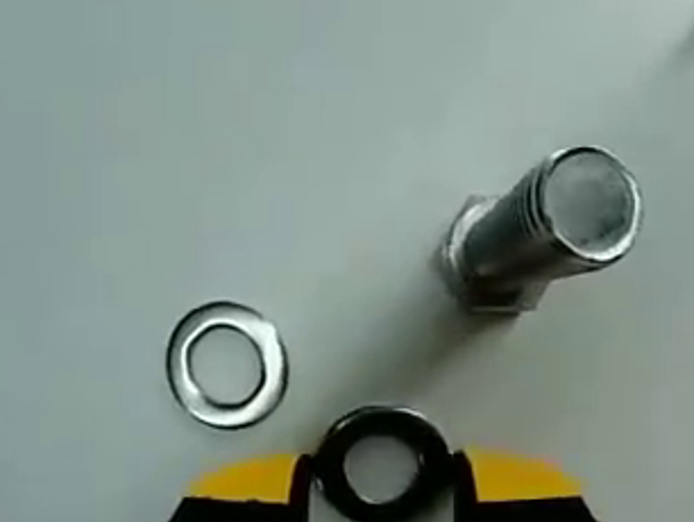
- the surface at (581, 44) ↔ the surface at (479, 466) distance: 13.6 cm
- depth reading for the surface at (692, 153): 13.1 cm
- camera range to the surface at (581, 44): 13.7 cm
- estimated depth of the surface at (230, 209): 13.8 cm
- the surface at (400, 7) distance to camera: 14.2 cm
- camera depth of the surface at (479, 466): 9.6 cm
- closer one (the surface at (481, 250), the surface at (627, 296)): the surface at (481, 250)
